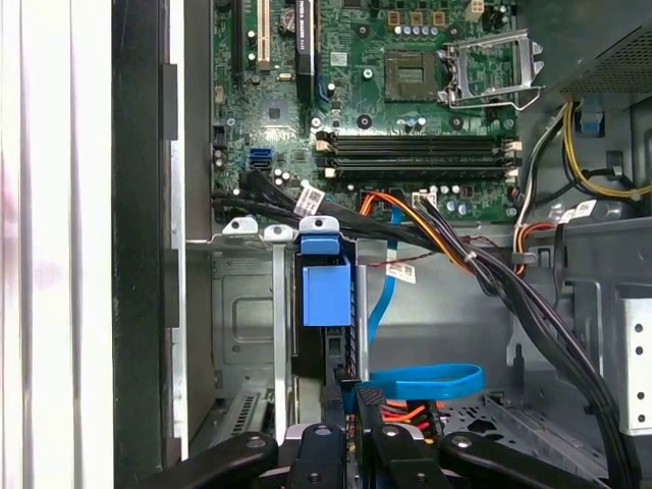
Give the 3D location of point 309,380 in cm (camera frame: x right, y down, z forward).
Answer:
(-0.7, 5.8, 18.1)

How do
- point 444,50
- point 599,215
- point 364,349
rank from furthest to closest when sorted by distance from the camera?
point 444,50 > point 599,215 > point 364,349

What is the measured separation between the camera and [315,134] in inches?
11.86

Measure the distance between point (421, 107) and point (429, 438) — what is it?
248mm

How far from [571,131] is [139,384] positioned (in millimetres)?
336

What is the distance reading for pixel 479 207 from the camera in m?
0.326

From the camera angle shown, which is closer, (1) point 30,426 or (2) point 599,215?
(2) point 599,215

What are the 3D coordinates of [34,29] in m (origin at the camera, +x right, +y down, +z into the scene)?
(-0.241, -0.184, 0.332)

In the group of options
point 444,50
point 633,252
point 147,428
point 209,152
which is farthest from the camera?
point 444,50

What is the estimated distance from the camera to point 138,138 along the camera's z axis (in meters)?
0.158

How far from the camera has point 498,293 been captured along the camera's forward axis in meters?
0.258

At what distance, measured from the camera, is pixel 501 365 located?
13.39 inches

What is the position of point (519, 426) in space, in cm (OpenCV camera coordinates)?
(13.3, 12.0, 27.3)

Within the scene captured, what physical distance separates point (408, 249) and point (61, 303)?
0.280 m

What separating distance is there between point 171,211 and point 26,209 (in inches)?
9.61

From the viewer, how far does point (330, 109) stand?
322mm

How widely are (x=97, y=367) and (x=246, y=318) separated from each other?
128 millimetres

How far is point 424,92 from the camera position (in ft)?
1.063

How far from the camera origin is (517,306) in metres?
0.240

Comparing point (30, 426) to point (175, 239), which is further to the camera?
point (30, 426)

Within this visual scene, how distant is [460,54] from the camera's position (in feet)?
1.058

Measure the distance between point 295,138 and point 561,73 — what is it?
19.7 centimetres
